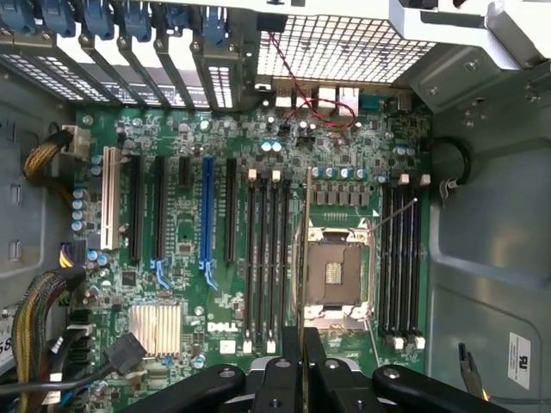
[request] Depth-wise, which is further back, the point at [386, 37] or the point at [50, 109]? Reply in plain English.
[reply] The point at [50, 109] is further.
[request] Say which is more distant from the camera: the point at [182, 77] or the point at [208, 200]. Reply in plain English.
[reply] That's the point at [208, 200].
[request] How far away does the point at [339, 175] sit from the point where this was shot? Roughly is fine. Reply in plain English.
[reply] Looks like 31 centimeters.
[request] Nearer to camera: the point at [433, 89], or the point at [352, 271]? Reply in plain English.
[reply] The point at [433, 89] is closest.
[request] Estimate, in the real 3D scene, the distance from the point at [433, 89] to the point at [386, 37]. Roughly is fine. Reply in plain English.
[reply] That's roughly 7 centimeters.
